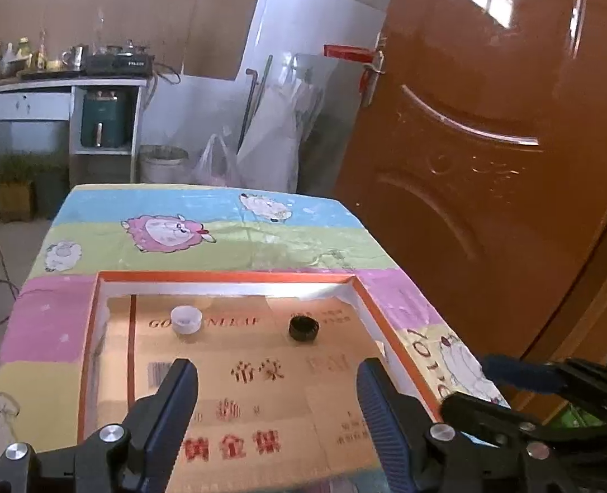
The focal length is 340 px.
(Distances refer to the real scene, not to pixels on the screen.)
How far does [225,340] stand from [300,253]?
0.222 meters

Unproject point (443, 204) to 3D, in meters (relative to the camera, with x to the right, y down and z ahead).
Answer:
(0.336, -0.106, 0.774)

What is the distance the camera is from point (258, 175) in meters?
1.503

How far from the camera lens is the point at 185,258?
41.9 centimetres

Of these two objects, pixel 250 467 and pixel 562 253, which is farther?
pixel 562 253

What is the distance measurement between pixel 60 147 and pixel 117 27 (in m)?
0.761

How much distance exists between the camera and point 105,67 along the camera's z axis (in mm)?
1166

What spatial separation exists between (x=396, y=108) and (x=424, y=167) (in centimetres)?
22.2

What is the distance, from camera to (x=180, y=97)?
1783mm

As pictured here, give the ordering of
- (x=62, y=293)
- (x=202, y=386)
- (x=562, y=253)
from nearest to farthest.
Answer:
(x=202, y=386) → (x=62, y=293) → (x=562, y=253)

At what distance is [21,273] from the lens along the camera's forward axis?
1.086 m

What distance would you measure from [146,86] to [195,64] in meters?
0.546

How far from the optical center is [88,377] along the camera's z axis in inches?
8.48

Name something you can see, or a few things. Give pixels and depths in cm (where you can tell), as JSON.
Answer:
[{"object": "barcode", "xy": [160, 373]}, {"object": "white cap", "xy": [186, 320], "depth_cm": 30.9}, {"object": "cardboard box", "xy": [261, 422], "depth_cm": 24.9}]

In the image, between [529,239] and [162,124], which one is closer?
[529,239]

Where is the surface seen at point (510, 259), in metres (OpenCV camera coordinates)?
(0.421, 0.018, 0.606)

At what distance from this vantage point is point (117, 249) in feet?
1.291

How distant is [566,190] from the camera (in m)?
0.487
